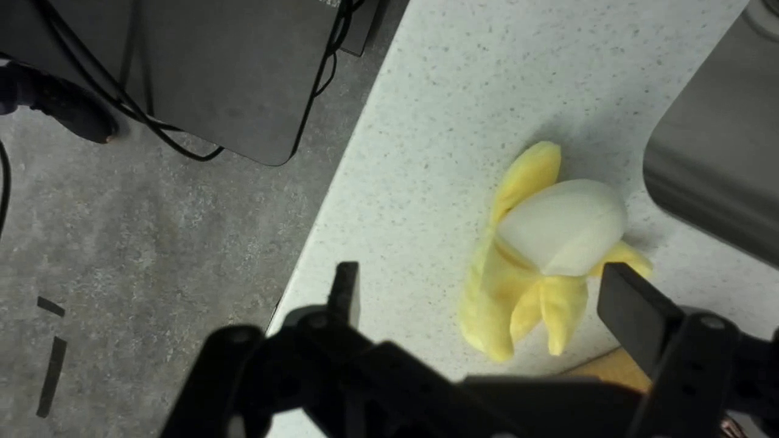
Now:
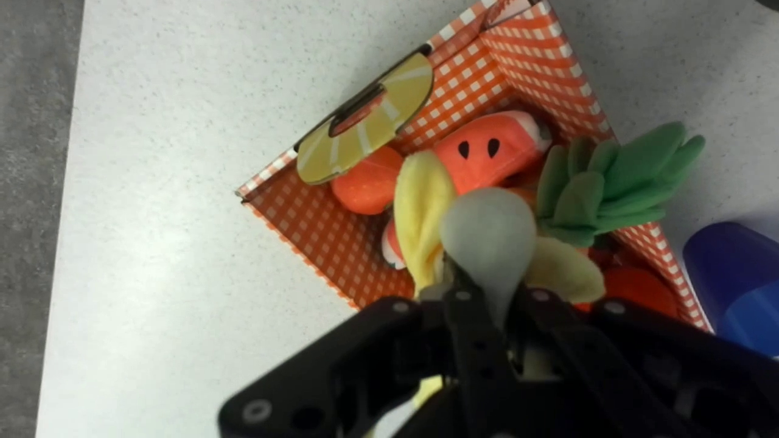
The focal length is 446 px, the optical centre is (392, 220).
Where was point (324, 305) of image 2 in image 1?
out of view
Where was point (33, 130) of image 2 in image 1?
[121, 252]
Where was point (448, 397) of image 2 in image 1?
on the gripper
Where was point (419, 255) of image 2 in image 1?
moved
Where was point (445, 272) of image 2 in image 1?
on the gripper
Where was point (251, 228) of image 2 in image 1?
out of view
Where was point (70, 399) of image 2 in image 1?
out of view
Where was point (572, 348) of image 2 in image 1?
on the gripper
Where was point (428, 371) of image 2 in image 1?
on the gripper
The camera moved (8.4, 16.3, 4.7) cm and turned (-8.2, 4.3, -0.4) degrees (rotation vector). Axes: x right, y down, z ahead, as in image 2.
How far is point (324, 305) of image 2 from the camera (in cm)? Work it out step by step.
Match in image 1: out of view, so can't triangulate
Depth by eye ~ 43.1 cm
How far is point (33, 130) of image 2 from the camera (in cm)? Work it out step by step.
Match in image 1: (121, 252)
Lens distortion: small
Without the rotation = (121, 252) rotated by (8.2, -4.3, 0.4) degrees = (73, 186)
Shift in y = 186 - 130 = 56 px
Pixels from centre = 186 - 220 = -34 px
Depth = (focal length * move down - pixels from centre * move ahead) / shift = (446 * 16.3 - (-34) * 4.7) / 56 = (7269.8 - (-159.8)) / 56 = 7429.6 / 56 = 132.7 cm
